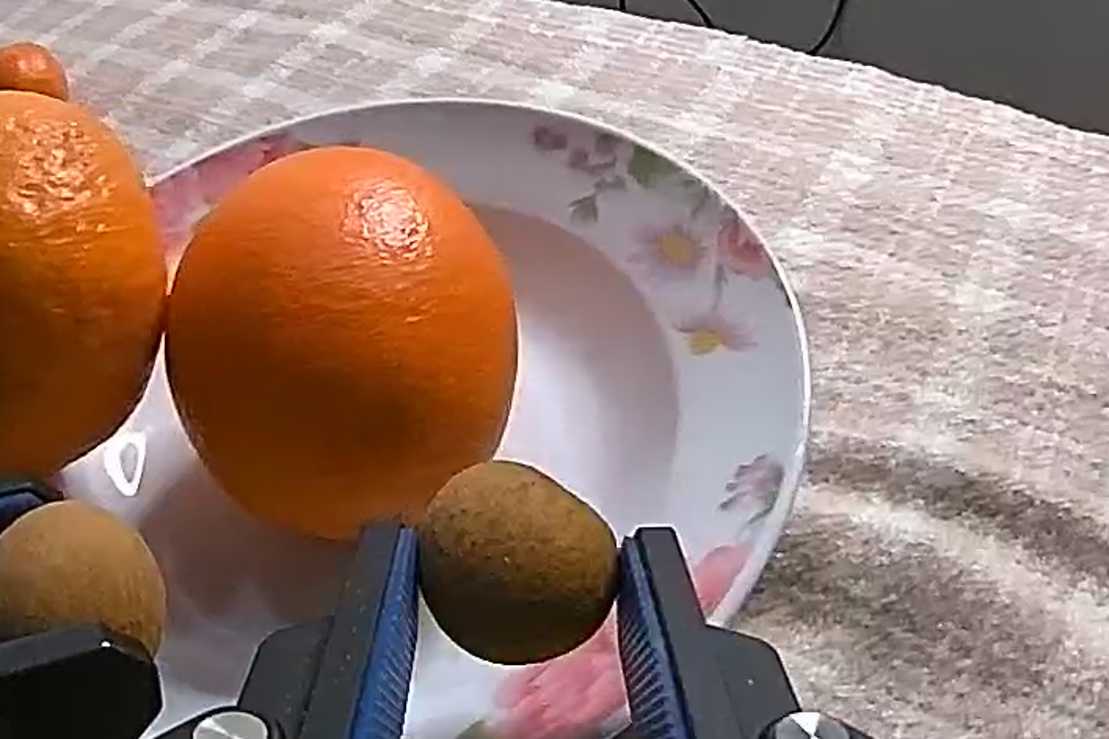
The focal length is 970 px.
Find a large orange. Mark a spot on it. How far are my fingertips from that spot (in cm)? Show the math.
Where the fingertips would meet: pixel (514, 576), depth ≈ 12.9 cm
Large orange: pixel (339, 298), depth ≈ 15.1 cm
Ahead = object depth − fingertip depth = 15.1 − 12.9 = 2.2 cm
Right of the fingertips ≈ -2.7 cm
Down from the fingertips ≈ -3.8 cm
Distance = √(ahead² + right² + down²) = √(2.2² + (-2.7)² + (-3.8)²) = 5.2 cm
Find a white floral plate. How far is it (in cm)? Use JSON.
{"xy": [661, 333], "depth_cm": 19.6}
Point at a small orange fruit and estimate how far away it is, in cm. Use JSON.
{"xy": [25, 65], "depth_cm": 31.7}
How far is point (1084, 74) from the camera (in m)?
0.489
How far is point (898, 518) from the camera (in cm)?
17.6
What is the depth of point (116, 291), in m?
0.150
